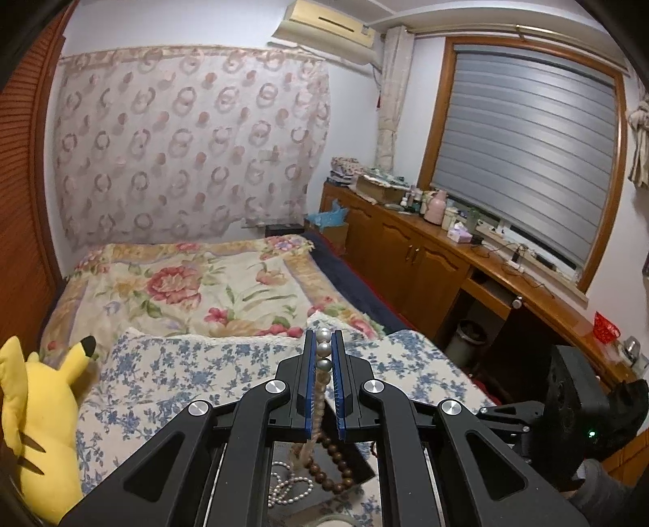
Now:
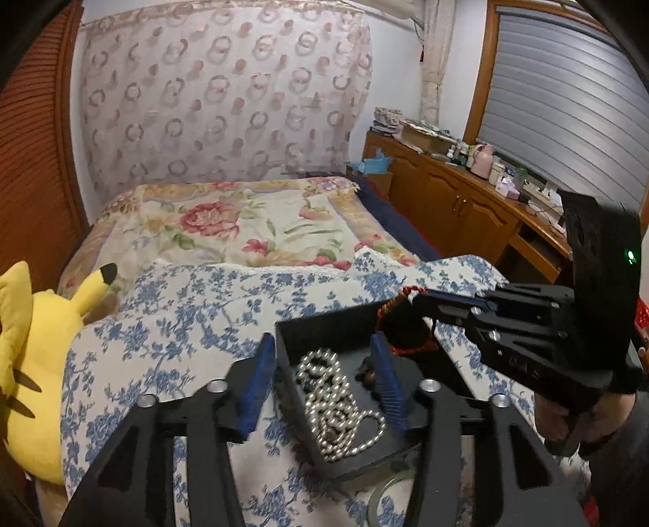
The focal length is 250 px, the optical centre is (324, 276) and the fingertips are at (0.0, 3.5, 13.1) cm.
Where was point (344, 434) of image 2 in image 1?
[279, 490]
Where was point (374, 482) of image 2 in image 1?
[307, 521]
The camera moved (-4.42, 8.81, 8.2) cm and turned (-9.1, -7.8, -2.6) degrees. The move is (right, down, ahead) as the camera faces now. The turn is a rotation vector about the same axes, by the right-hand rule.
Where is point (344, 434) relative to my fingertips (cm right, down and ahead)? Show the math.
Same point in image 1: (279, 490)
Lens distortion: too large to triangulate
Estimated depth ≈ 17.2 cm
Right of the camera ≈ 1.6 cm
Down from the camera ≈ 12.7 cm
From the fingertips = (right, down, depth) − fingertips = (1.6, 12.7, 17.2) − (0.0, 3.5, 13.1) = (1.6, 9.2, 4.1) cm
Would closing now pinch that exact spot? no
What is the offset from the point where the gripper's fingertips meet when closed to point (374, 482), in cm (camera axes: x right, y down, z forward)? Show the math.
Same point in image 1: (307, 521)
Lens distortion: too large to triangulate
Estimated depth ≈ 14.6 cm
Right of the camera ≈ 4.0 cm
Down from the camera ≈ 16.5 cm
From the fingertips = (right, down, depth) − fingertips = (4.0, 16.5, 14.6) − (0.0, 3.5, 13.1) = (4.0, 13.0, 1.5) cm
Would closing now pinch that exact spot? no
